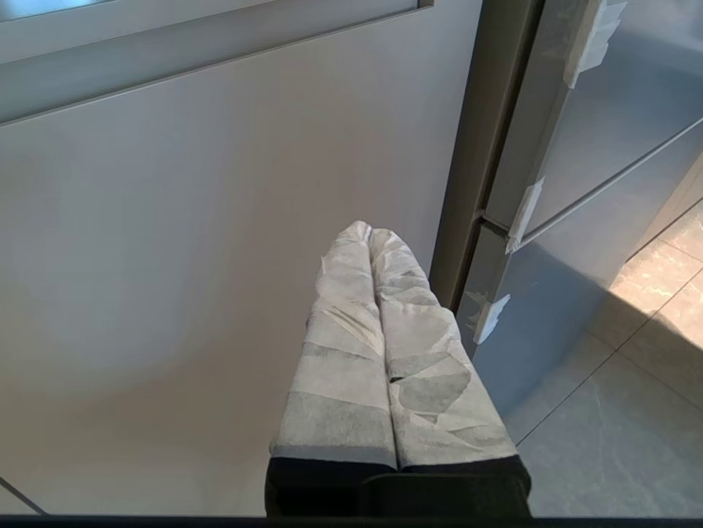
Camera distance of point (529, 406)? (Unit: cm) 132.4 cm
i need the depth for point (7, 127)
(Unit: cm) 24.1 cm
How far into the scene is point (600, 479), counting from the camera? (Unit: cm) 120.0 cm
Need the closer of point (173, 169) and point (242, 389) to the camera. point (173, 169)
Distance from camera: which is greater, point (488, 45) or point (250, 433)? point (250, 433)
